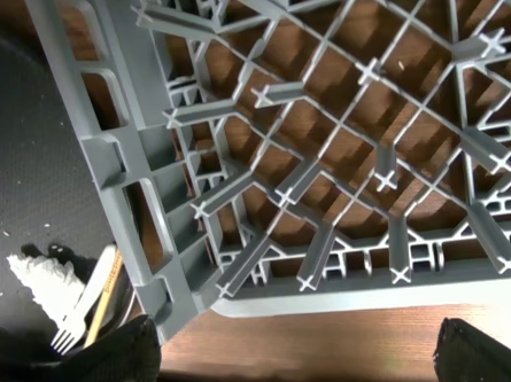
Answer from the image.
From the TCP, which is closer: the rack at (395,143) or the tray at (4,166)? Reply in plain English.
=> Between the tray at (4,166) and the rack at (395,143), the end-of-arm tool is nearest to the rack.
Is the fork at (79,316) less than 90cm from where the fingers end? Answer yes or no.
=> yes
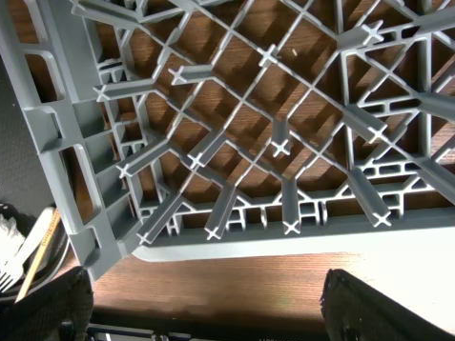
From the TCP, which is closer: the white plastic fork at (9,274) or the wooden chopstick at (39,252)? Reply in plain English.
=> Between the wooden chopstick at (39,252) and the white plastic fork at (9,274), the end-of-arm tool is nearest to the wooden chopstick.
